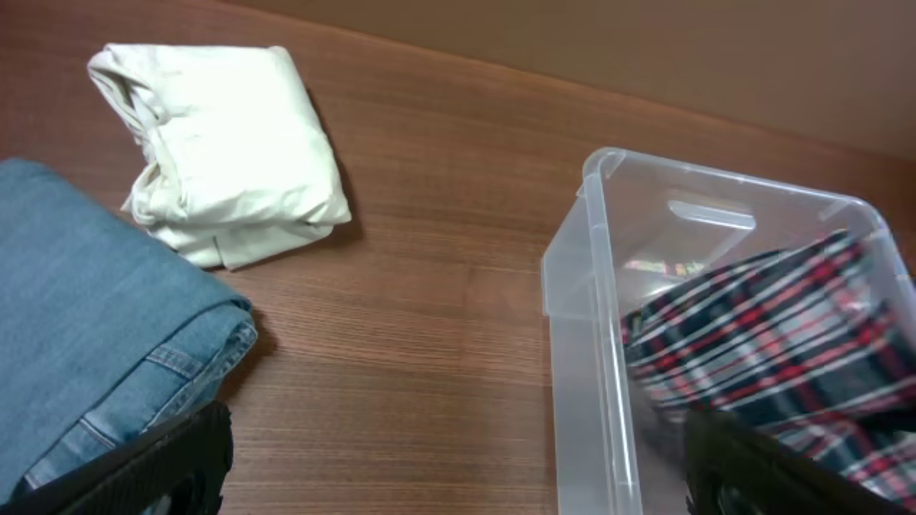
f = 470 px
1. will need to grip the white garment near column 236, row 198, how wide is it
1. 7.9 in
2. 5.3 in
2.
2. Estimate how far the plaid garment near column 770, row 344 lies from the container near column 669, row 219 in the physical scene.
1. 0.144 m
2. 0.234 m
1.
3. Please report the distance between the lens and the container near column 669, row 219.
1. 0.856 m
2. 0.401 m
2.
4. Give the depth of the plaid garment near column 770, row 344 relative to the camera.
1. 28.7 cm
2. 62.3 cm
1.
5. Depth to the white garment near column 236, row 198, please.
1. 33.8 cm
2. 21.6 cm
1.
